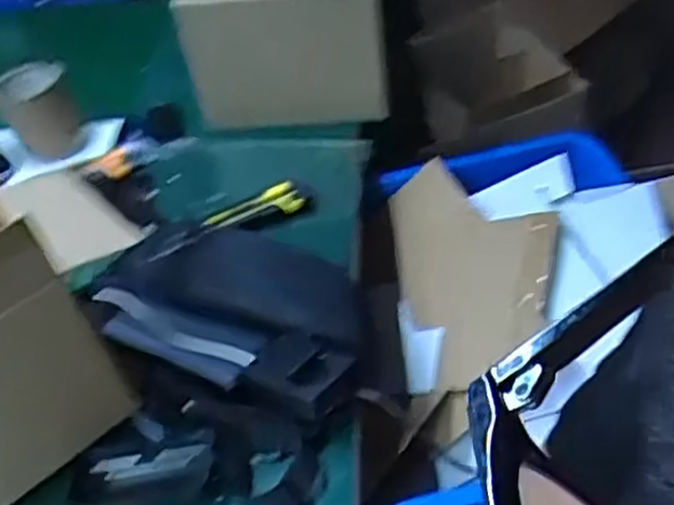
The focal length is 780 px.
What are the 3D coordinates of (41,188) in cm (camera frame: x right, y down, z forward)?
(-20.7, -4.4, 56.9)

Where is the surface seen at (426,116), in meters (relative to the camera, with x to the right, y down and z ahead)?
(0.144, -0.217, 1.251)

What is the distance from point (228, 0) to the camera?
0.889 metres

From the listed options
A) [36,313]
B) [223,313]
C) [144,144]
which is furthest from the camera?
[144,144]

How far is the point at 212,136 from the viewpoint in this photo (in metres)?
0.954

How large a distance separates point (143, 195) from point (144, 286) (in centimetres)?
17.3

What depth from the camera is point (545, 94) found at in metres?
1.239

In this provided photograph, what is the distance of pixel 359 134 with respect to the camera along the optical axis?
94.0 centimetres

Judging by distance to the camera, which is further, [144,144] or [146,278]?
[144,144]

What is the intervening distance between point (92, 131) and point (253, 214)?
27.5 centimetres

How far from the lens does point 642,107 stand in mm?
1383

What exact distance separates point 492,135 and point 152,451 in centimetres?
82.6

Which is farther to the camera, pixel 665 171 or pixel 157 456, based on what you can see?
pixel 665 171

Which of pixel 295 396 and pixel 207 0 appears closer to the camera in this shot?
pixel 295 396

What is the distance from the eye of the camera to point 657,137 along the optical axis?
1402 mm

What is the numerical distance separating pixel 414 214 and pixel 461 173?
0.087m

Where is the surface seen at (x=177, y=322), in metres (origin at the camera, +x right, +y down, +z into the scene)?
(-0.139, 0.062, 0.699)

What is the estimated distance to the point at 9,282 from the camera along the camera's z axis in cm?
51.5

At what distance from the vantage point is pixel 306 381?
2.072 feet

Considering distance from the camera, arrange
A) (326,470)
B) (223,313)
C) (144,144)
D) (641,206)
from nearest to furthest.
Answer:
(326,470), (223,313), (641,206), (144,144)

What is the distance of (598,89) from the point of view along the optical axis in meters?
1.312

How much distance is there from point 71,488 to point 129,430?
0.195ft
